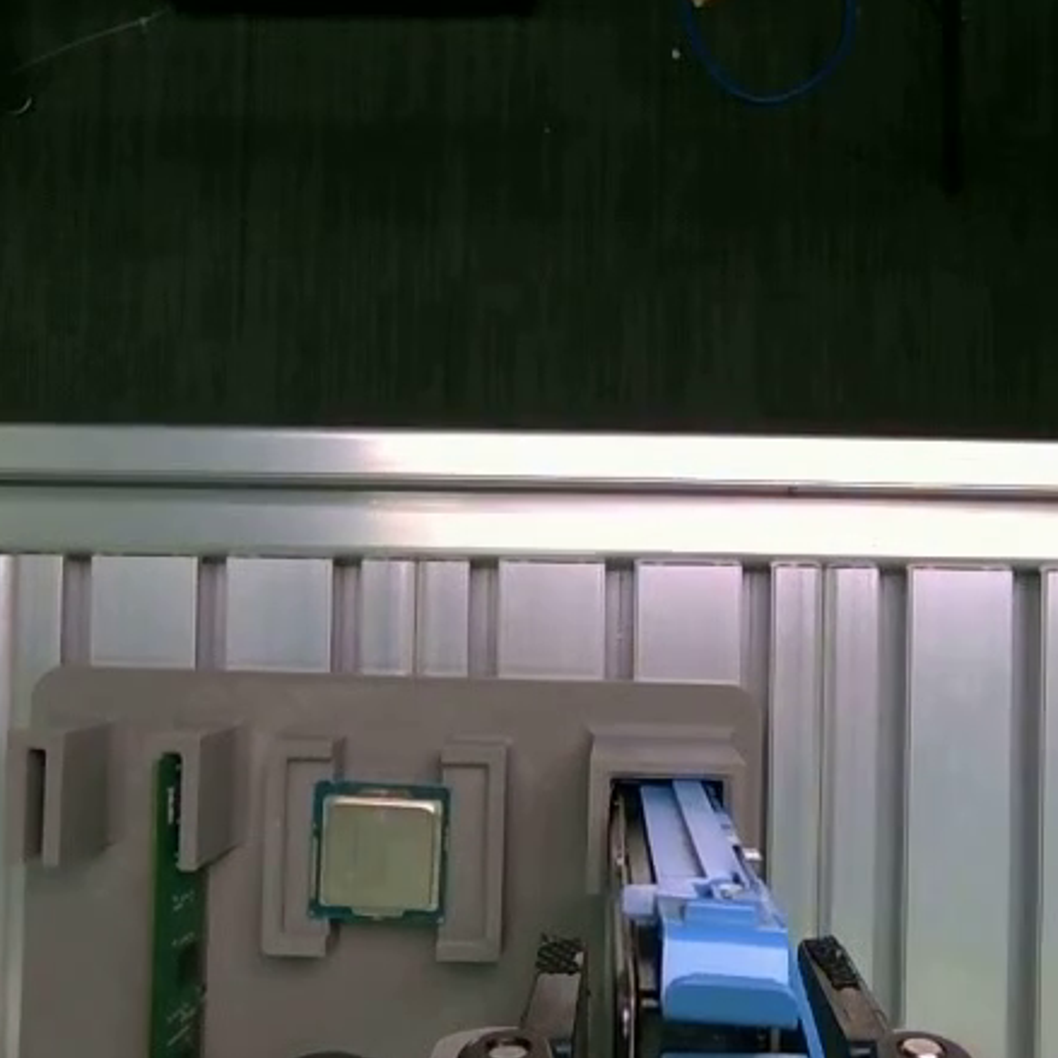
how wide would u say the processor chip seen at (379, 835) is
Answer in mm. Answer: 35 mm wide.
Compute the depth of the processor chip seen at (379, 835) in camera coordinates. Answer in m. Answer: Its depth is about 0.254 m.
